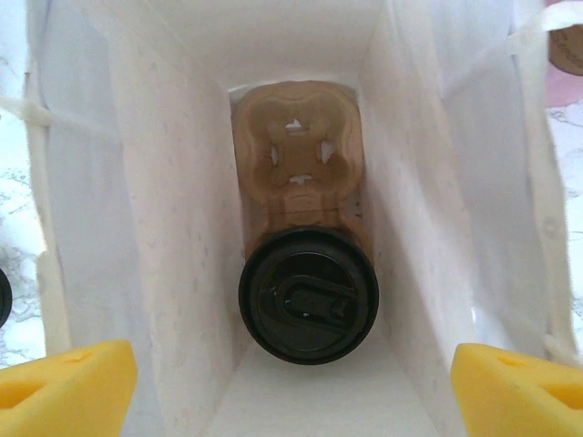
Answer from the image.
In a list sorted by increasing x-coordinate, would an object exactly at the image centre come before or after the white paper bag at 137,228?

after

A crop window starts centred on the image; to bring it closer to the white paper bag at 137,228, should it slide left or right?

left

